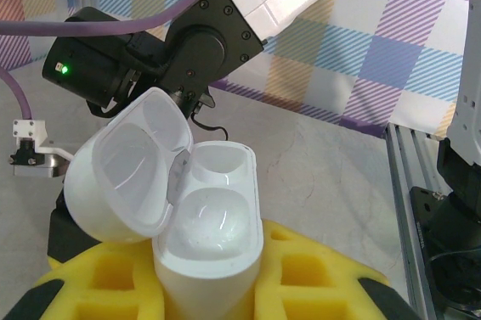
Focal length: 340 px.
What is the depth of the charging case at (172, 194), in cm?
7.1
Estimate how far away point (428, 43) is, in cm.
59.9
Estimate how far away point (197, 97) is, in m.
0.261
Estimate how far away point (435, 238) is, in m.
0.397
